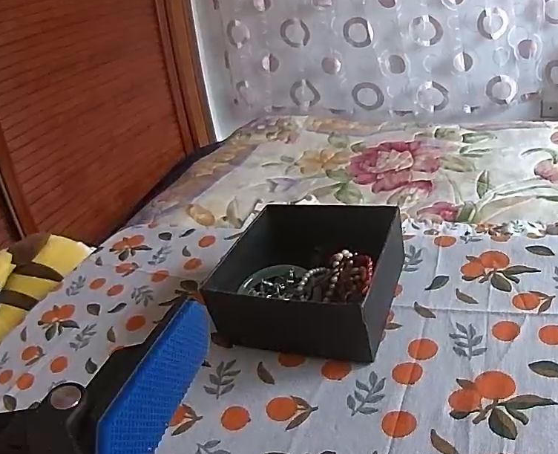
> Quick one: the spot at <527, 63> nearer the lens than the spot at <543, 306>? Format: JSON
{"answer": false}
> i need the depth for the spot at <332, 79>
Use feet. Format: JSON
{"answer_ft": 7.2}
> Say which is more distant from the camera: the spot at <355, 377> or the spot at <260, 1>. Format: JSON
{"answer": "spot at <260, 1>"}
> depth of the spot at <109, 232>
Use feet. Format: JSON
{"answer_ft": 4.0}
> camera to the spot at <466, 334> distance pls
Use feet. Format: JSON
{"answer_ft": 1.0}
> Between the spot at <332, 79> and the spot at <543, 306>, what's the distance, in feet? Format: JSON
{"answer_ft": 6.7}
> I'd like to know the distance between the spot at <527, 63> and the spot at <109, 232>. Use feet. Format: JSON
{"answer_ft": 6.1}
